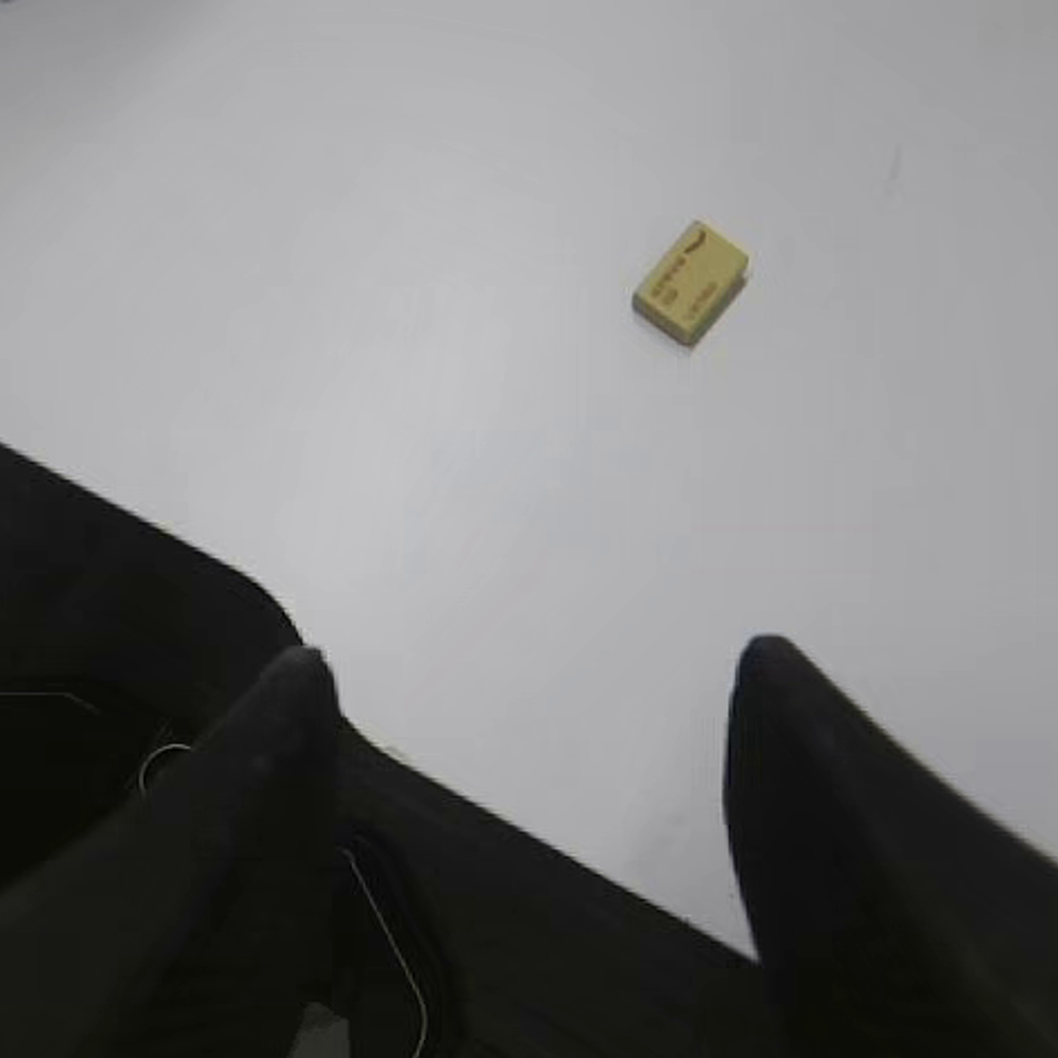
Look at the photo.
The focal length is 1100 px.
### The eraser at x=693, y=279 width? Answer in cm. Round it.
3

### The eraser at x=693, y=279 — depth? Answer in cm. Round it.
33

